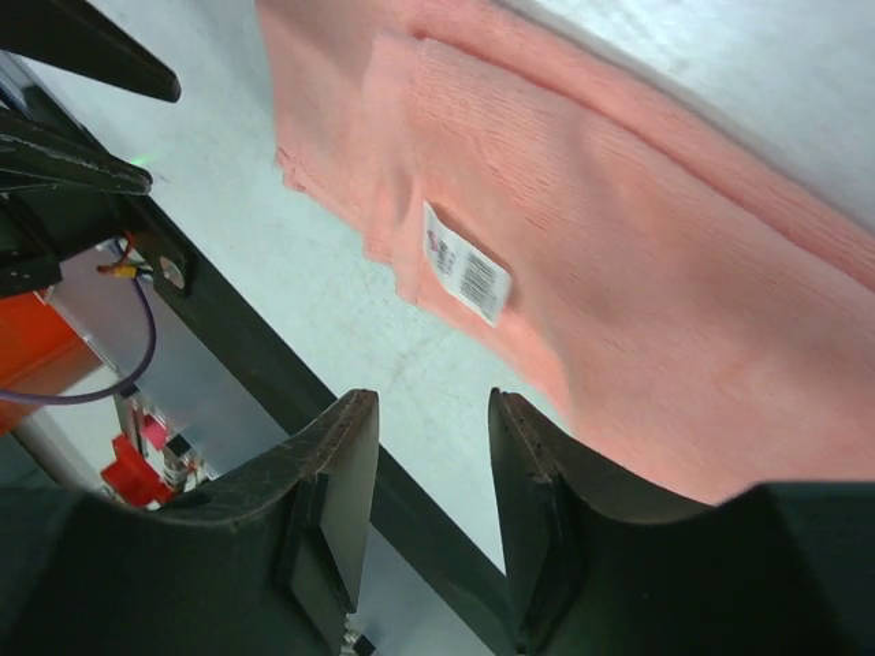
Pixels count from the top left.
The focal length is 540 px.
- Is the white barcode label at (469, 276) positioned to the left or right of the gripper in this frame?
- That's right.
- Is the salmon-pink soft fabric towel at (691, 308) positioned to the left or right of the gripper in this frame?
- That's right.
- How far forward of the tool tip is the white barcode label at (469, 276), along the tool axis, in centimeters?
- 7 cm more.
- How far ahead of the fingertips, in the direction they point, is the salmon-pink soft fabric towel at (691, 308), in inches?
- Approx. 1 in.
